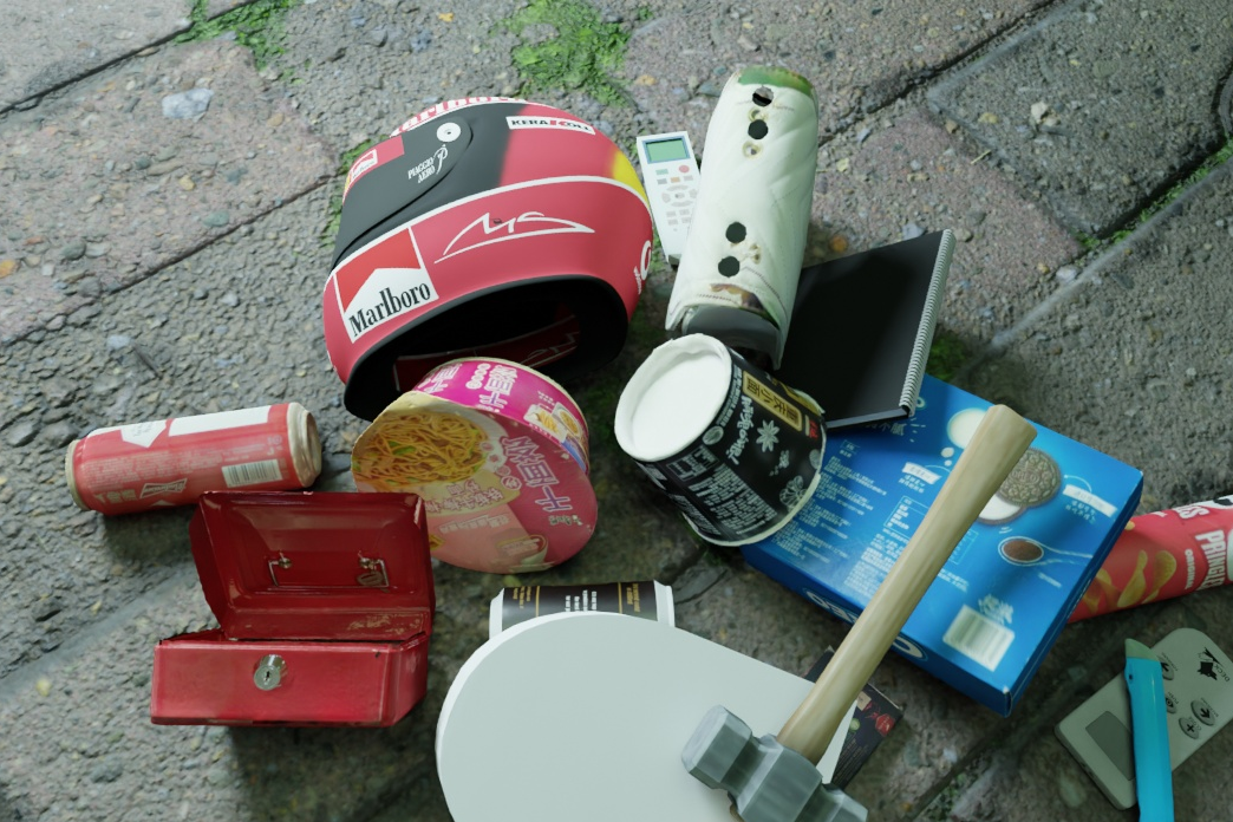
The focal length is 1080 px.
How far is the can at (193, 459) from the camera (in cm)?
82.8
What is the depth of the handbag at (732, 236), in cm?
83.8
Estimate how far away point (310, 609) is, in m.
0.659
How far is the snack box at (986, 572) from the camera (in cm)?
81.3
